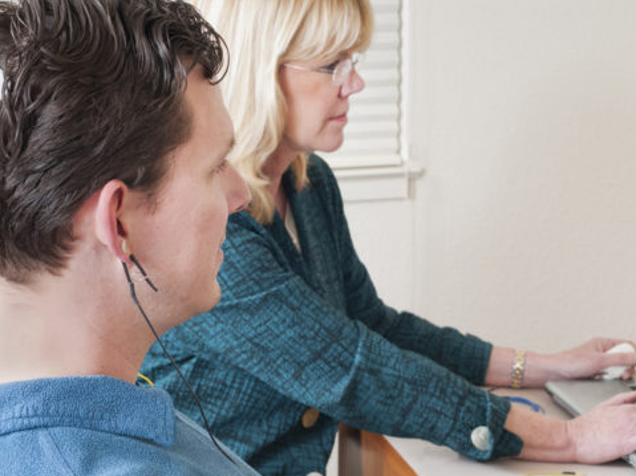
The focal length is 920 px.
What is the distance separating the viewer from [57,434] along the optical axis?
64cm

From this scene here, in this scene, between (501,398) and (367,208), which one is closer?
(501,398)

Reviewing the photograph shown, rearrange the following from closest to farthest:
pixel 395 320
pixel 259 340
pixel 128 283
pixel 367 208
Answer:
pixel 128 283, pixel 259 340, pixel 395 320, pixel 367 208

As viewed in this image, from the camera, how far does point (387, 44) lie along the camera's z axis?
7.27 ft

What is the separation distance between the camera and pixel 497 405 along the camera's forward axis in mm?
1366

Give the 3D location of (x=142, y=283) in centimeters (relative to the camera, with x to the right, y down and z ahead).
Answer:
(-14, 4, 74)

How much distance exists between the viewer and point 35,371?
708 mm

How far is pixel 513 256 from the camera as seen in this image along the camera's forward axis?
7.81 ft

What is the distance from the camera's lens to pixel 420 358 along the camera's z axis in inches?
55.2

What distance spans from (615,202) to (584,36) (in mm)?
441

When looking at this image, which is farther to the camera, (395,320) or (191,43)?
(395,320)

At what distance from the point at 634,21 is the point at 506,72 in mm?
371

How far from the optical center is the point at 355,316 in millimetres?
1768

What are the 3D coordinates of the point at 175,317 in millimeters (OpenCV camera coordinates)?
(-122, 69, 798)

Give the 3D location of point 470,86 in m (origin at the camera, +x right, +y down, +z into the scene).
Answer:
(0.37, -0.37, 2.26)

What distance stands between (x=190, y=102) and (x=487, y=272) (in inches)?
67.5

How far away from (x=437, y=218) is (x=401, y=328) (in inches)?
23.4

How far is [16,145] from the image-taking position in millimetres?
680

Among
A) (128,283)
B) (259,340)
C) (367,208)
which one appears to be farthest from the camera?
(367,208)

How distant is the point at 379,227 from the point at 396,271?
4.8 inches

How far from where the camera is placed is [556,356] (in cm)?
165

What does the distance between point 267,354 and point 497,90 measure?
1.20m

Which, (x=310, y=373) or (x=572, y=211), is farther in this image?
(x=572, y=211)
